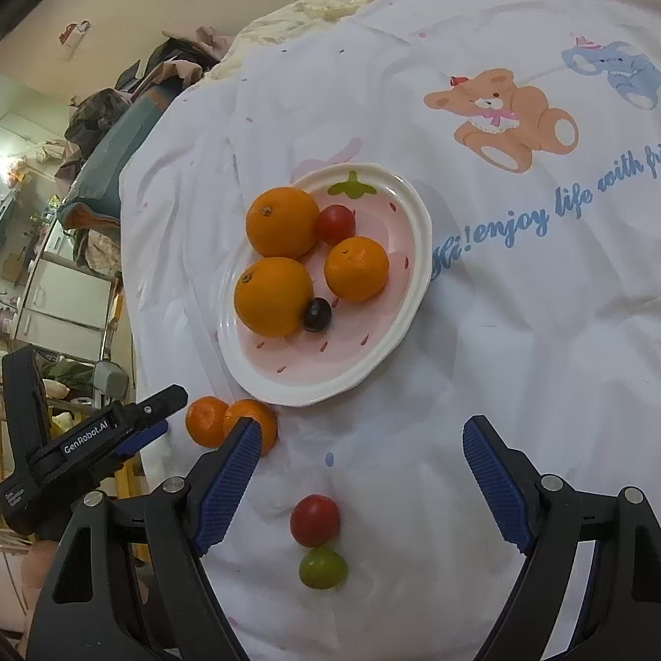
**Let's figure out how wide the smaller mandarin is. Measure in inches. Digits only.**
1.7

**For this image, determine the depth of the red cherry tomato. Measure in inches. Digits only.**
6.8

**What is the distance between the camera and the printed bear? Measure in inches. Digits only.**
7.2

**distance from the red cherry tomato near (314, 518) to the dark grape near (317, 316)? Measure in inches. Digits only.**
5.4

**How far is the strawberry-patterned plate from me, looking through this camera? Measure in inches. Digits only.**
8.2

